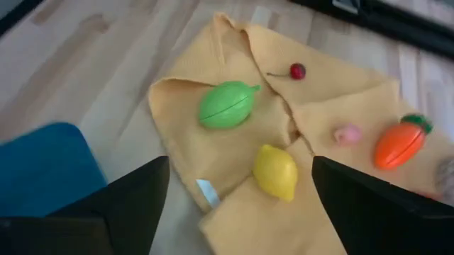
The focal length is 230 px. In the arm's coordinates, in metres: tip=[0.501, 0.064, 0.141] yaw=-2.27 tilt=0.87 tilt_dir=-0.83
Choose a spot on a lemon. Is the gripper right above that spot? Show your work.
Lemon: at (275, 172)
Going straight down, the gripper lands at: (215, 209)
Offset right in the picture ≈ 0.055 m
Offset up in the picture ≈ 0.033 m
Picture right, in the arm's axes = (cos(yaw), sin(yaw)) = (cos(-2.27), sin(-2.27)) = (-0.644, -0.765)
Picture up, in the arm's axes = (-sin(yaw), cos(yaw)) = (0.765, -0.644)
Move = offset right × picture right + offset up × picture up = 0.055 × (-0.644, -0.765) + 0.033 × (0.765, -0.644) = (-0.010, -0.063) m
Goal = tip + move = (0.501, 0.064) + (-0.010, -0.063) = (0.491, 0.001) m
Length of the move = √((-0.010)² + (-0.063)²) = 0.064 m
Lined up (within 0.02 m)? 0.064 ≥ 0.02, so no
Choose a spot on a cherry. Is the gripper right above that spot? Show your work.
Cherry: at (296, 71)
Going straight down, the gripper lands at: (215, 209)
Offset right in the picture ≈ 0.106 m
Offset up in the picture ≈ 0.183 m
Picture right, in the arm's axes = (cos(yaw), sin(yaw)) = (cos(-2.27), sin(-2.27)) = (-0.644, -0.765)
Picture up, in the arm's axes = (-sin(yaw), cos(yaw)) = (0.765, -0.644)
Move = offset right × picture right + offset up × picture up = 0.106 × (-0.644, -0.765) + 0.183 × (0.765, -0.644) = (0.072, -0.199) m
Goal = tip + move = (0.501, 0.064) + (0.072, -0.199) = (0.573, -0.135) m
Length of the move = √(0.072² + (-0.199)²) = 0.212 m
Lined up (within 0.02 m)? 0.212 ≥ 0.02, so no
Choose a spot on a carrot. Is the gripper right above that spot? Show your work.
Carrot: at (401, 142)
Going straight down, the gripper lands at: (215, 209)
Offset right in the picture ≈ 0.213 m
Offset up in the picture ≈ 0.077 m
Picture right, in the arm's axes = (cos(yaw), sin(yaw)) = (cos(-2.27), sin(-2.27)) = (-0.644, -0.765)
Picture up, in the arm's axes = (-sin(yaw), cos(yaw)) = (0.765, -0.644)
Move = offset right × picture right + offset up × picture up = 0.213 × (-0.644, -0.765) + 0.077 × (0.765, -0.644) = (-0.078, -0.213) m
Goal = tip + move = (0.501, 0.064) + (-0.078, -0.213) = (0.423, -0.149) m
Length of the move = √((-0.078)² + (-0.213)²) = 0.227 m
Lined up (within 0.02 m)? 0.227 ≥ 0.02, so no
